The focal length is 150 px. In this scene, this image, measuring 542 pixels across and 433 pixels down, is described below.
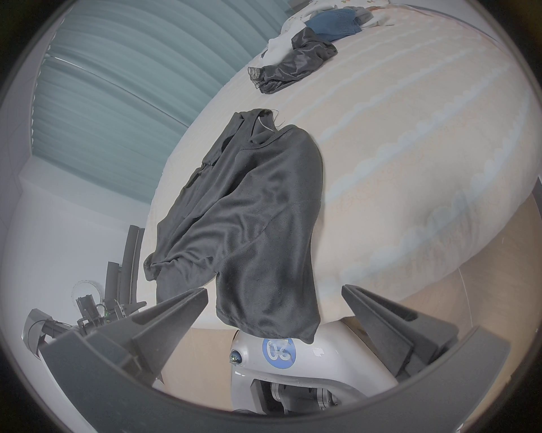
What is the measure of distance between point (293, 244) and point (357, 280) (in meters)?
0.067

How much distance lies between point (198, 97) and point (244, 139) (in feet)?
4.991

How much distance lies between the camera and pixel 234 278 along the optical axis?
0.177m

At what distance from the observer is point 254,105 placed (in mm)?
328

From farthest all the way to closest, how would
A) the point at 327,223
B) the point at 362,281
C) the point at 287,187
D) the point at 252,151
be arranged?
the point at 252,151 → the point at 287,187 → the point at 327,223 → the point at 362,281

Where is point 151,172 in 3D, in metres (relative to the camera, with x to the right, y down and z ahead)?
(-1.686, -0.634, 1.669)

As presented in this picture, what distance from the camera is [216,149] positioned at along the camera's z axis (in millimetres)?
344

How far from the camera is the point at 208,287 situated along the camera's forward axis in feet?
0.713

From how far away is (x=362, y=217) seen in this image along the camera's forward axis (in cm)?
11.5

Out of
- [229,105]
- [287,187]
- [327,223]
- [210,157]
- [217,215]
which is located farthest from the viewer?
[229,105]

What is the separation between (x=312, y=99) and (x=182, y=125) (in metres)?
1.742

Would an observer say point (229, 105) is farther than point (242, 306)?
Yes

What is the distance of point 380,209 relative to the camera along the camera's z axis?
4.17 inches

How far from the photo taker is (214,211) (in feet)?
0.816

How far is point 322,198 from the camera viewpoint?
0.144 metres

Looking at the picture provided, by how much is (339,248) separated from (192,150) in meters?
0.694

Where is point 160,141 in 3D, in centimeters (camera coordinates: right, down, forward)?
(-131.6, -90.8, 136.6)

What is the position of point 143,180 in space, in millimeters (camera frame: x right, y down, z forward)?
(-1905, -542, 1721)

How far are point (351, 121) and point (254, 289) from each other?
0.760ft

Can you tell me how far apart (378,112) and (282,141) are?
128mm

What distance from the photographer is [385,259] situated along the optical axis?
3.79 inches

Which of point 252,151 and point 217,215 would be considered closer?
point 252,151

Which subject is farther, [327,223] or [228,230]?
[228,230]
